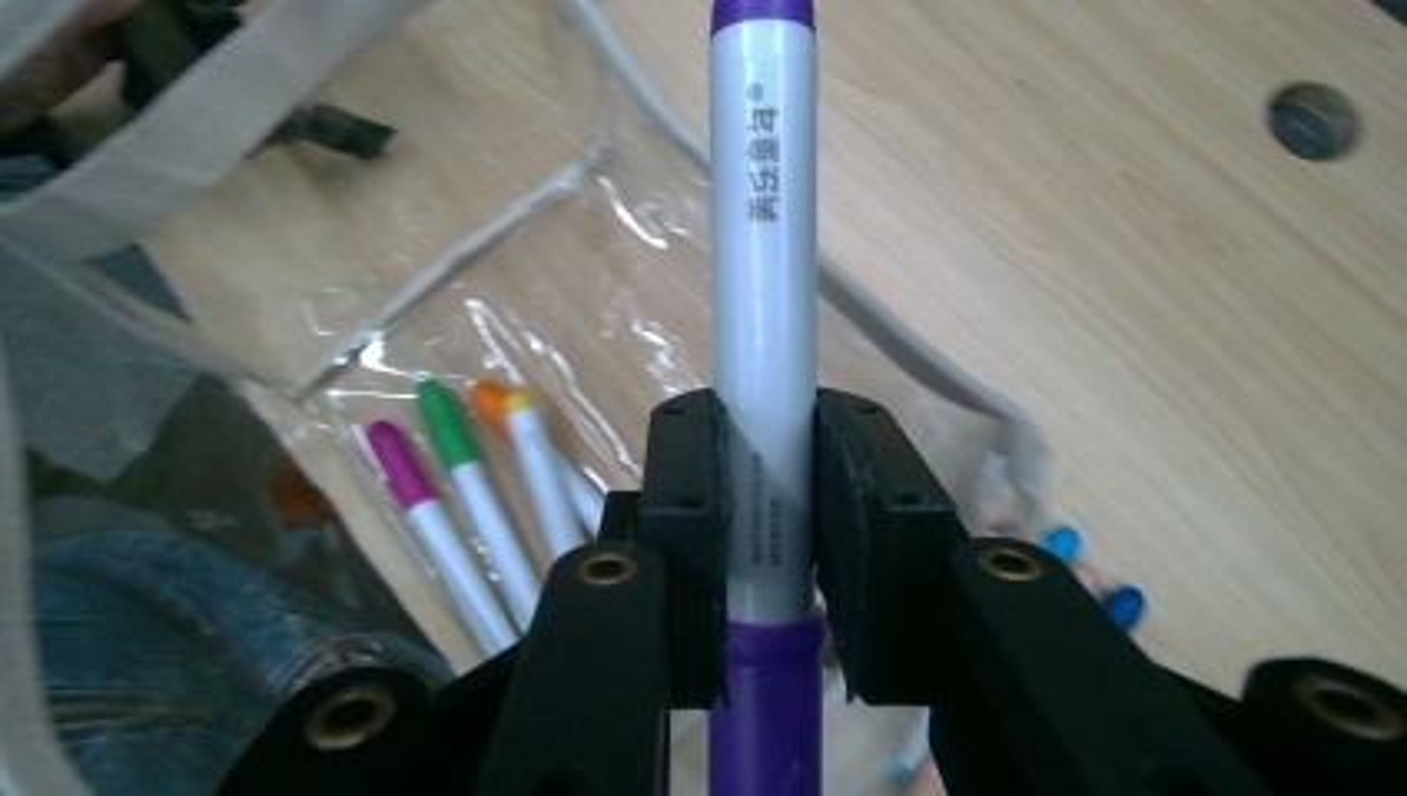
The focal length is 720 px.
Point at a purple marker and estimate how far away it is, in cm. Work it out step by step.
Position in the image: (764, 734)
Edges: (721, 398), (811, 398)
Size in pixels = 811 − 721 = 90 px
Actual size ≈ 1.3 cm
Distance from the camera = focal length × actual size / size in pixels = 720 × 1.3 / 90 = 10.4 cm
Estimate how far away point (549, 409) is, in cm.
35.0
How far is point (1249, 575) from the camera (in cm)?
32.6
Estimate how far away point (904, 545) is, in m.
0.075
